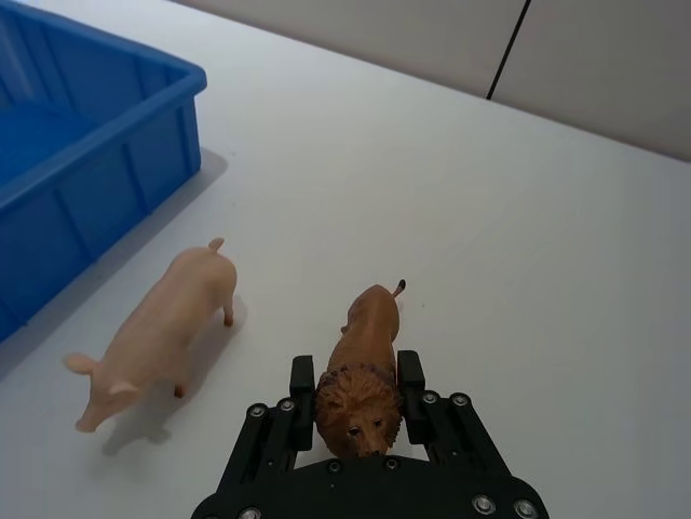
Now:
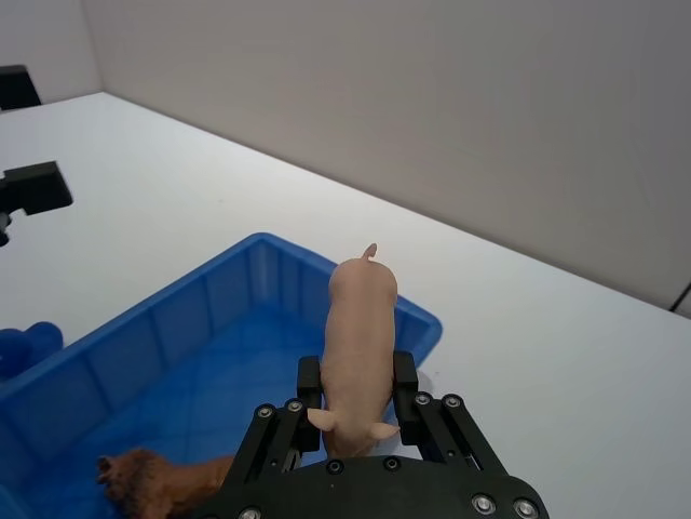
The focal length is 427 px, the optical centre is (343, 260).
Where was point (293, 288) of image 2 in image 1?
[52, 70]
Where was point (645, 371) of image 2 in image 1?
[448, 141]
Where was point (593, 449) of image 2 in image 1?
[383, 200]
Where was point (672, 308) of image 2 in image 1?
[488, 96]
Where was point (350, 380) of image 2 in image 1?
moved
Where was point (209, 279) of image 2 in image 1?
out of view
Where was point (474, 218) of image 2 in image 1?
[298, 21]
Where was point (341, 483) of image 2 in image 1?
on the gripper
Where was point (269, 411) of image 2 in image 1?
on the gripper
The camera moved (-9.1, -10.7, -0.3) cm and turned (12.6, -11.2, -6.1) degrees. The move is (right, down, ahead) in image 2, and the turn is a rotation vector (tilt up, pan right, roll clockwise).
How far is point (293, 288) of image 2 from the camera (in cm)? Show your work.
Same point in image 1: (52, 70)
Lens distortion: small
Without the rotation = (52, 70) rotated by (-12.6, 11.2, 6.1) degrees = (189, 166)
Shift in y = 166 - 288 = -122 px
Pixels from centre = 166 - 260 = -94 px
Depth = (focal length * move down - pixels from centre * move ahead) / shift = (427 * (-10.7) - (-94) * (-0.3)) / (-122) = (-4568.9 - 28.2) / (-122) = -4597.1 / (-122) = 37.7 cm
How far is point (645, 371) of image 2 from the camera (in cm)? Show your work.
Same point in image 1: (448, 141)
Lens distortion: small
Without the rotation = (448, 141) rotated by (-12.6, 11.2, 6.1) degrees = (545, 250)
Shift in y = 250 - 371 = -121 px
Pixels from centre = 250 - 260 = -10 px
Depth = (focal length * move down - pixels from centre * move ahead) / shift = (427 * (-10.7) - (-10) * (-0.3)) / (-121) = (-4568.9 - 3) / (-121) = -4571.9 / (-121) = 37.8 cm
